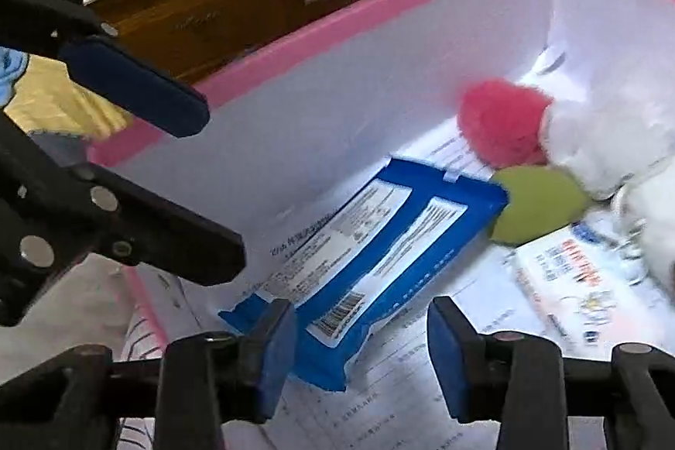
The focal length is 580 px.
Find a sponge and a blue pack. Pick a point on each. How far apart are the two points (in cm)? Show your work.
Sponge: at (546, 200), depth: about 27.4 cm
Blue pack: at (417, 214), depth: about 27.8 cm
Difference in the image plane: about 6.4 cm
Depth difference = 27.8 - 27.4 = 0.4 cm
Distance = sqrt(difference in the image plane^2 + depth difference^2) = sqrt(6.4^2 + 0.4^2) = 6.4 cm
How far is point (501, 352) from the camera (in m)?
0.10
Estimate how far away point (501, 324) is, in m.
0.27
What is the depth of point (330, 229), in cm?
29.8
